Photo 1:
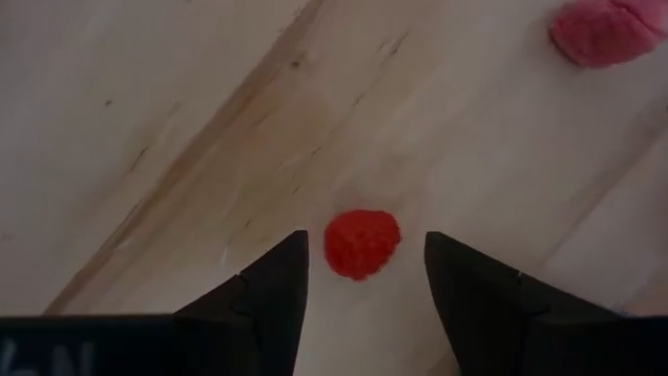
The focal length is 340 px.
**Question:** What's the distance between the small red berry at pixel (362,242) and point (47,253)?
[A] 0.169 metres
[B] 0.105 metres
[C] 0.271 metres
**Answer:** [B] 0.105 metres

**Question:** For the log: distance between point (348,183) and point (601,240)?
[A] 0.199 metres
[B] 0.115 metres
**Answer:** [B] 0.115 metres

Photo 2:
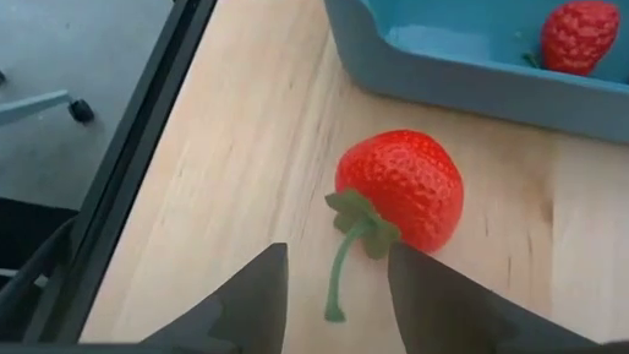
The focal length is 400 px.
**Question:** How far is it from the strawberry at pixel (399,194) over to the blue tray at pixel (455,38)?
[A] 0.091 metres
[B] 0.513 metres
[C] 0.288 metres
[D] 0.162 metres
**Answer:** [A] 0.091 metres

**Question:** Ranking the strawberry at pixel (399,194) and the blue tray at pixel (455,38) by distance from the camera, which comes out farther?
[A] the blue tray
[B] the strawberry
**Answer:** [A] the blue tray

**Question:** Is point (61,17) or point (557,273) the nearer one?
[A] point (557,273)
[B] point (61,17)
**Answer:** [A] point (557,273)

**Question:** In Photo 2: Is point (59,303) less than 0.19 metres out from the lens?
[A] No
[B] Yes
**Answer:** [B] Yes

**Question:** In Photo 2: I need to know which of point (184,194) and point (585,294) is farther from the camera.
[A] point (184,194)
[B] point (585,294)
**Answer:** [A] point (184,194)

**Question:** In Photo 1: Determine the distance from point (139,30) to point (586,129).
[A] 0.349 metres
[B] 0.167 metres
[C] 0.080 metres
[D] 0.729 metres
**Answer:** [B] 0.167 metres

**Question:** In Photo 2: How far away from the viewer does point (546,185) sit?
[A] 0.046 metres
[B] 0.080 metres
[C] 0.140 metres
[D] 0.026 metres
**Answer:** [C] 0.140 metres

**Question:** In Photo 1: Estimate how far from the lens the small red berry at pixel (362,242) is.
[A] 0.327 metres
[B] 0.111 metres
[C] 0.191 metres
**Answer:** [B] 0.111 metres

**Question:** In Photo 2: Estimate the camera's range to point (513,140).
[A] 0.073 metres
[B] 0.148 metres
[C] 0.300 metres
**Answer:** [B] 0.148 metres

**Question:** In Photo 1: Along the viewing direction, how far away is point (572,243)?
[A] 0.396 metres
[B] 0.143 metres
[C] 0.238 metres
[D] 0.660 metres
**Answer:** [B] 0.143 metres

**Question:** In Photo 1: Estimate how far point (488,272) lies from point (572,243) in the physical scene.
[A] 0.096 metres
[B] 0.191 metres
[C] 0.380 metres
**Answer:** [A] 0.096 metres

